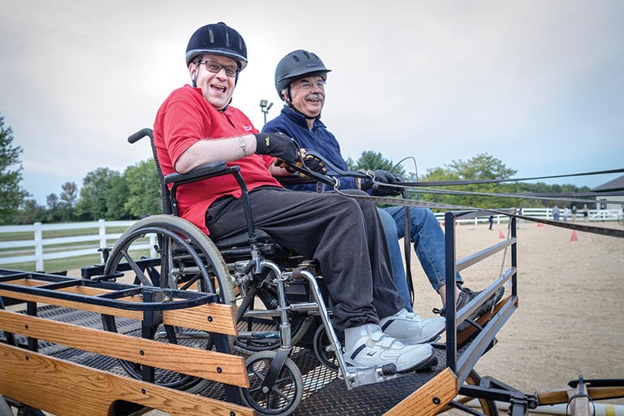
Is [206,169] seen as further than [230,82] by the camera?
No

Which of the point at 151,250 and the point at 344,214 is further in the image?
the point at 151,250

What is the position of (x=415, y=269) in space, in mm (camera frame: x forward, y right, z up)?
(10633, 2630, -1558)

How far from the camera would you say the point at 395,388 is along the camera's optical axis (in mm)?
2012

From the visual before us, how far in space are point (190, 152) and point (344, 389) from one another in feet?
4.63

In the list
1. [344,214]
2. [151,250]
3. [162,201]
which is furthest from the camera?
[151,250]

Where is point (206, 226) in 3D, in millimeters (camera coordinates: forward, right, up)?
(2207, -555, -96)

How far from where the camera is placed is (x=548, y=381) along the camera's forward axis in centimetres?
364

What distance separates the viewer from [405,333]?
6.57 ft

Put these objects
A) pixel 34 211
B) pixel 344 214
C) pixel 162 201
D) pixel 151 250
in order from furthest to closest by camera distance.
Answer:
pixel 34 211 > pixel 151 250 > pixel 162 201 > pixel 344 214

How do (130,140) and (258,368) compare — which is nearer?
(258,368)

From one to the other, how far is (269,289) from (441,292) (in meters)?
1.03

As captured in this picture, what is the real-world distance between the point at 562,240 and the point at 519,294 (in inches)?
429

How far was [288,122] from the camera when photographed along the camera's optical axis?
10.5 feet

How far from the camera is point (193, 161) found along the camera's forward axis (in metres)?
2.03

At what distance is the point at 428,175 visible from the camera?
43906 mm

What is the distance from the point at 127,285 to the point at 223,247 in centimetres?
58

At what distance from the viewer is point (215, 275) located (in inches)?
76.2

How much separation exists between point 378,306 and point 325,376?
1.96 feet

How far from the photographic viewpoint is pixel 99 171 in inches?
3031

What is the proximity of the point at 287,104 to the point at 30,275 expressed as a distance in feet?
6.93

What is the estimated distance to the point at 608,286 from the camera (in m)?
7.42

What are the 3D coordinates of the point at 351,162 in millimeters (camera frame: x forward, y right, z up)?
(23375, 2200, 2563)
